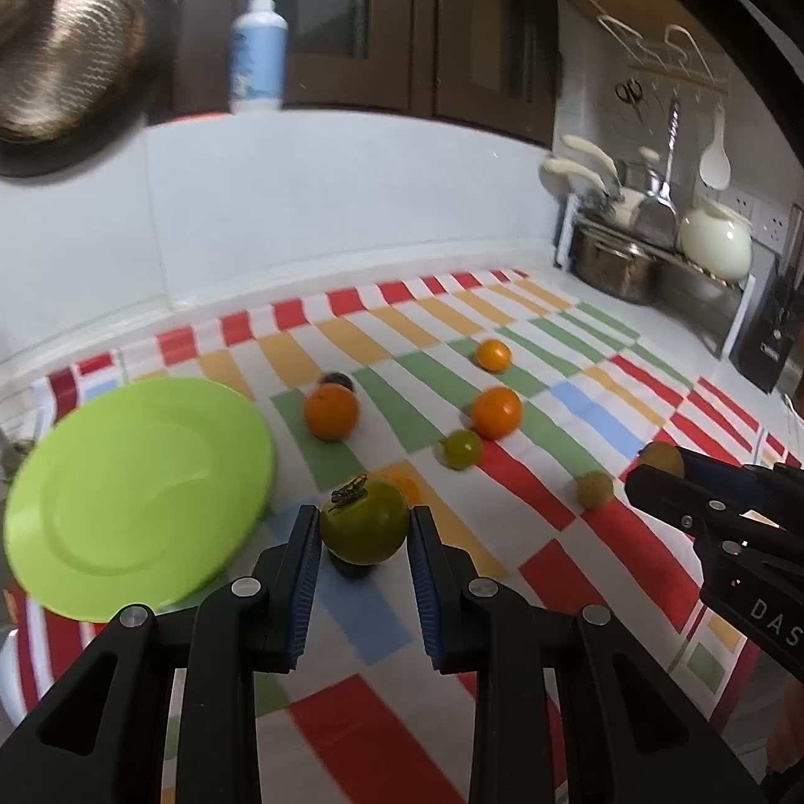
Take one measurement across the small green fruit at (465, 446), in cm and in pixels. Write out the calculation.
True size ≈ 2.9 cm
Opposite edges: (444, 458), (481, 439)
Size in pixels = √((481 − 444)² + (458 − 439)²) = 42 px
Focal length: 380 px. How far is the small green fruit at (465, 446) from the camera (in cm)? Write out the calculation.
Distance = focal length × true size / size in pixels = 380 × 2.9 / 42 = 26.2 cm
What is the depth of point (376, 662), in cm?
16.1
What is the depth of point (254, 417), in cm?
27.1
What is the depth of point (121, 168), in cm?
24.9
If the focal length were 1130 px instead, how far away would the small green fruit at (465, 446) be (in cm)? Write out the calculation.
Distance = focal length × true size / size in pixels = 1130 × 2.9 / 42 = 78.0 cm
